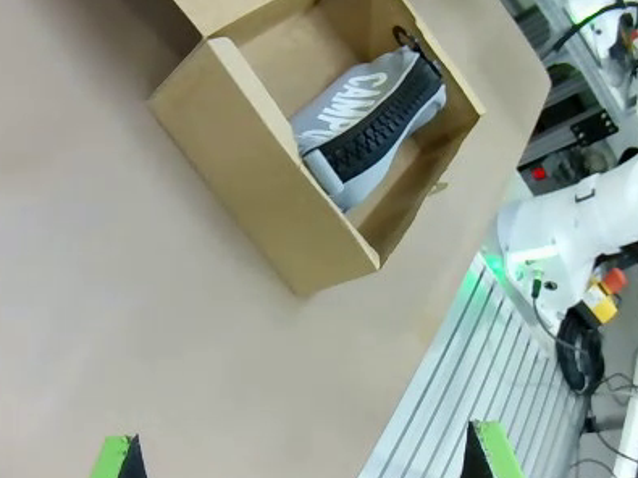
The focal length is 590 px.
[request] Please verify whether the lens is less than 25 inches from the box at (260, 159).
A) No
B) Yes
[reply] B
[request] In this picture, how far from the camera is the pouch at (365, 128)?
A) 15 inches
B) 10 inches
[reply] A
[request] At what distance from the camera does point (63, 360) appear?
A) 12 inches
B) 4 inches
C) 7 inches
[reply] A
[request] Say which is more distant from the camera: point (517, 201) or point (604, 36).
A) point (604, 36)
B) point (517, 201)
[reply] A
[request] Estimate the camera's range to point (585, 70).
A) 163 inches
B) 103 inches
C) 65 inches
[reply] C
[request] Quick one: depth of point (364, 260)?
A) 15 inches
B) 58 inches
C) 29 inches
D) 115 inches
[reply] A
